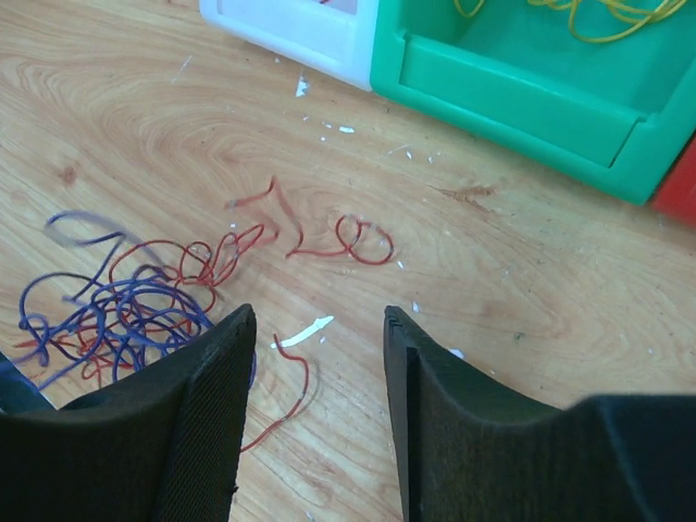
Check whether pixel (x=571, y=272) lies at a greater depth than pixel (x=136, y=310). Answer in JSON.
Answer: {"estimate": false}
Distance of pixel (x=348, y=386) from camera < 9.2 centimeters? Answer in JSON.
Answer: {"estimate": false}
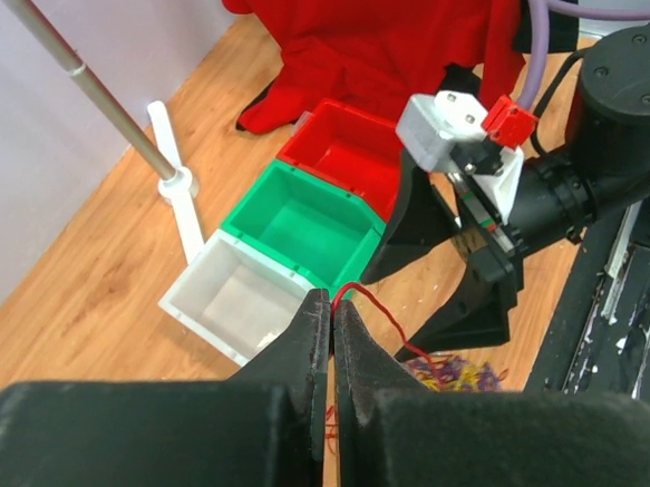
Check whether pixel (x=319, y=66) lies at a greater depth than pixel (x=262, y=300). Answer in JSON.
Answer: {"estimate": true}
Distance of pixel (x=442, y=210) from camera < 50 centimeters? Answer in JSON.
Answer: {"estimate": true}
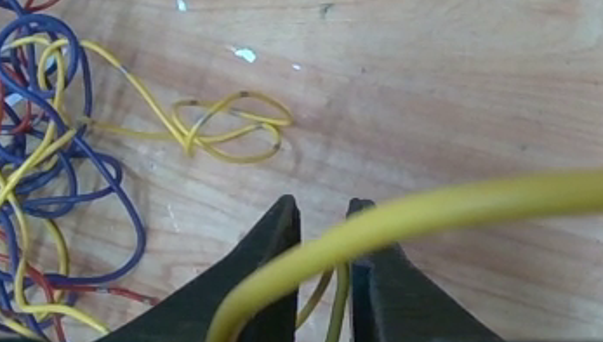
Distance of pixel (x=362, y=14) from camera < 30 centimeters? Answer in JSON.
Answer: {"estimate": true}
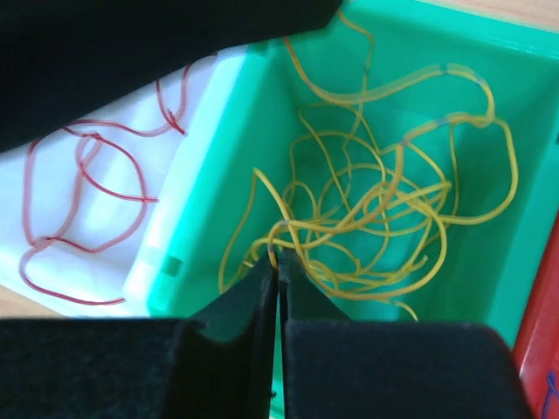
Distance of pixel (x=451, y=291) from camera < 6.7 centimeters? Answer in JSON.
Answer: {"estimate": false}
